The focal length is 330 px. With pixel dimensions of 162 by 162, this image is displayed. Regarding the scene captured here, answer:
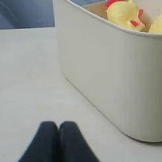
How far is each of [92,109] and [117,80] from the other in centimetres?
9.8

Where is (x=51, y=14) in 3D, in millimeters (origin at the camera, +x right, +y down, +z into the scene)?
(-79, -178, 869)

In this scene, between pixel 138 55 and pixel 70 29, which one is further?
pixel 70 29

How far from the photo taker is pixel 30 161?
0.09 metres

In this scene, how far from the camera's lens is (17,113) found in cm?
44.8

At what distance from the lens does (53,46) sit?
0.61 meters

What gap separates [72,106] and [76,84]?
0.110ft

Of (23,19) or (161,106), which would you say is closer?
(161,106)

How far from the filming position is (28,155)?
0.298ft

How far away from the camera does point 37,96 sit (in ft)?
1.57

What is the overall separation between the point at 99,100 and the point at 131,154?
77mm

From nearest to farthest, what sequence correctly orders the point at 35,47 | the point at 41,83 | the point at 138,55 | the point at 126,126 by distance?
the point at 138,55 → the point at 126,126 → the point at 41,83 → the point at 35,47

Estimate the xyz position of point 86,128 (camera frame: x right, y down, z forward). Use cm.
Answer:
(0.7, 5.9, 42.2)

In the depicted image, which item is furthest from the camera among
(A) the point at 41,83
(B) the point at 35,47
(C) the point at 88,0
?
(C) the point at 88,0

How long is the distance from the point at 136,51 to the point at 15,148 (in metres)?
0.18

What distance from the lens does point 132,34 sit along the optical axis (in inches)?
12.37

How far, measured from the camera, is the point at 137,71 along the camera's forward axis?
1.104 feet

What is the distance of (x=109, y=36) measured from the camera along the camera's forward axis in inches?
13.54

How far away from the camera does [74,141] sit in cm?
10.2

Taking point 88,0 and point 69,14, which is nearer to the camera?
point 69,14

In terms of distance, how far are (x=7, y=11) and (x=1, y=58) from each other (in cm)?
32.3

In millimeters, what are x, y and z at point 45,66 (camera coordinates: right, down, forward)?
(-60, -25, 556)
